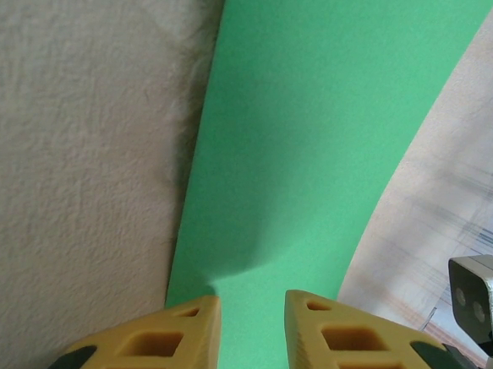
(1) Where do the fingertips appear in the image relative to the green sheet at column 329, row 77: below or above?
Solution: below
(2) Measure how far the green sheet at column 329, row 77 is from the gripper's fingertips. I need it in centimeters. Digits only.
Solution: 6.6
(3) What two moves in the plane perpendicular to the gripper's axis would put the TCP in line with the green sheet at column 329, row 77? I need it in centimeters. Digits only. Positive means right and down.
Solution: (2.0, -6.0)
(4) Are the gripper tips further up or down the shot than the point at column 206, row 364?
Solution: up
